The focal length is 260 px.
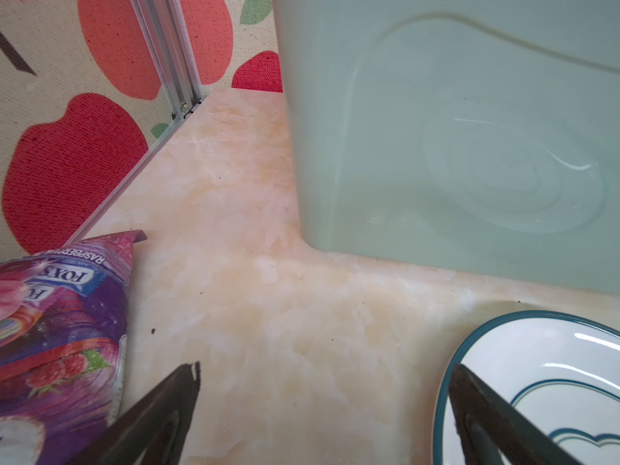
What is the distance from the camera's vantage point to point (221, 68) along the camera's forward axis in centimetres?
39.6

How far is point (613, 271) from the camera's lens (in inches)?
6.78

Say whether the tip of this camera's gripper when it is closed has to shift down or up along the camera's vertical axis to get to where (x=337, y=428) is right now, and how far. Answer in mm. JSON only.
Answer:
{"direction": "down", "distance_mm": 50}

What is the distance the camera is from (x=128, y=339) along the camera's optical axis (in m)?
0.174

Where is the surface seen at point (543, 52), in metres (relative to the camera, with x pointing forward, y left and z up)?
(0.085, -0.081, 0.059)

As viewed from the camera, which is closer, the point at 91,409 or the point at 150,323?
the point at 91,409

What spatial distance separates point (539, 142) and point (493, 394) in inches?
4.08

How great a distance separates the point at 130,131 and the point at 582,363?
0.477 metres

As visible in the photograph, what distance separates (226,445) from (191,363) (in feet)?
0.155

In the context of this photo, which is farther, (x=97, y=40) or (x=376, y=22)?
(x=97, y=40)

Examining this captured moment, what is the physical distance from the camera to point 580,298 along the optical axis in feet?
0.622

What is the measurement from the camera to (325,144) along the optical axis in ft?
0.450

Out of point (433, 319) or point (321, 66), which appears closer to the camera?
point (321, 66)

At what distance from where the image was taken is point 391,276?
20.0 centimetres

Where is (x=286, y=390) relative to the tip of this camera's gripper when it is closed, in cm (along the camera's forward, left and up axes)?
(5.7, 1.8, -3.6)

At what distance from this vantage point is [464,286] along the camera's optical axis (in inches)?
7.66

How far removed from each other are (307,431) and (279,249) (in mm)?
117

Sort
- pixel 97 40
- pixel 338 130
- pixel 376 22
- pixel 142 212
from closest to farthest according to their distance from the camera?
pixel 376 22
pixel 338 130
pixel 142 212
pixel 97 40

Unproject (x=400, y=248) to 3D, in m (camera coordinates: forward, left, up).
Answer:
(0.192, -0.068, -0.011)

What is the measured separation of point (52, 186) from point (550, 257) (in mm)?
427

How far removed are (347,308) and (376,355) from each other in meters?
0.034

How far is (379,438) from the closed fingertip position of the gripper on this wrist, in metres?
0.076

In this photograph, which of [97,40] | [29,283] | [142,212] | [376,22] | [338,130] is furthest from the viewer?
[97,40]

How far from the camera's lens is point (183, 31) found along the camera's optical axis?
366 millimetres

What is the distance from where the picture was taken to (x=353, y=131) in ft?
0.417

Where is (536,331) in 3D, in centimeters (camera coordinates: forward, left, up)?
(15.9, -14.4, -5.9)

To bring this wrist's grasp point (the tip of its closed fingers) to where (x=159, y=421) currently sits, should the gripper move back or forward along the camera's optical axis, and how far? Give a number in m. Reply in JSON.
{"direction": "back", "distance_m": 0.018}
